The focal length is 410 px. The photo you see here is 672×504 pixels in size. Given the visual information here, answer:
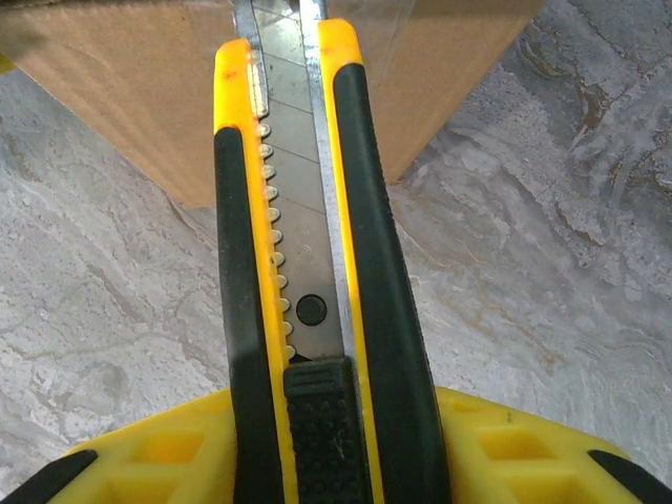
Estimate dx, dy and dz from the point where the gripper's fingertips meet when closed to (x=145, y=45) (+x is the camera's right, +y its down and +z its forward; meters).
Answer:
(-0.050, -0.088, 0.010)

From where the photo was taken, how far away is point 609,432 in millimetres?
245

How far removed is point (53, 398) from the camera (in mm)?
227

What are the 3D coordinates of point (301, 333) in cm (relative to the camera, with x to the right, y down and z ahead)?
(-0.7, 1.5, 7.5)

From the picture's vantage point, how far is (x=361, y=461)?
0.068 meters

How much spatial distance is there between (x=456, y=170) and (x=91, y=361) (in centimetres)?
24.3

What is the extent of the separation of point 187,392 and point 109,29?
0.192 m

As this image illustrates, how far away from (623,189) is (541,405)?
0.148 m

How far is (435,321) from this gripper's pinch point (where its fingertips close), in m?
0.163

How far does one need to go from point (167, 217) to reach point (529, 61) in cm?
25.2

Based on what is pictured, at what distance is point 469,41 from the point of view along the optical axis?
12.1 centimetres

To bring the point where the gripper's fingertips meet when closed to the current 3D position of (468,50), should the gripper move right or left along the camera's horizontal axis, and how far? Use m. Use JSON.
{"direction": "right", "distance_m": 0.039}

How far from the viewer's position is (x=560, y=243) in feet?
0.840

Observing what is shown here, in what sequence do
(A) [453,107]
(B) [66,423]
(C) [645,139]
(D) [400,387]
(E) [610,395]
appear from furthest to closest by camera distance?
(C) [645,139] → (E) [610,395] → (B) [66,423] → (A) [453,107] → (D) [400,387]

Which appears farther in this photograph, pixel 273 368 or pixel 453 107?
pixel 453 107

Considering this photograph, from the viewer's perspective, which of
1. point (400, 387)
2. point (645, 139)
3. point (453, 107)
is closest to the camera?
point (400, 387)

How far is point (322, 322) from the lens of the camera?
0.075m

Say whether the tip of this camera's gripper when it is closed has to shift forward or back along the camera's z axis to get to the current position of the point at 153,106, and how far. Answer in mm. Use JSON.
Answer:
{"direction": "forward", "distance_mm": 39}

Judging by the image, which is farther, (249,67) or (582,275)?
(582,275)

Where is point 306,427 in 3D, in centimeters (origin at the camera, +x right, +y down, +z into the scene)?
(-0.5, 2.9, 6.9)

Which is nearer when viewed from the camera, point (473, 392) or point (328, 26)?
point (328, 26)

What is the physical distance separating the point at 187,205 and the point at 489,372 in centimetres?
20.4

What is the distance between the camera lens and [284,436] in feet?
0.227

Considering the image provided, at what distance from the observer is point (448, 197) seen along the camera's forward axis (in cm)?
25.5

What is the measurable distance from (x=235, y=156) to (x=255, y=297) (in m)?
0.026

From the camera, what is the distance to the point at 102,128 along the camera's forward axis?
143mm

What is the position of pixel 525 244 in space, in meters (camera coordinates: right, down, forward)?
(0.117, -0.005, 0.254)
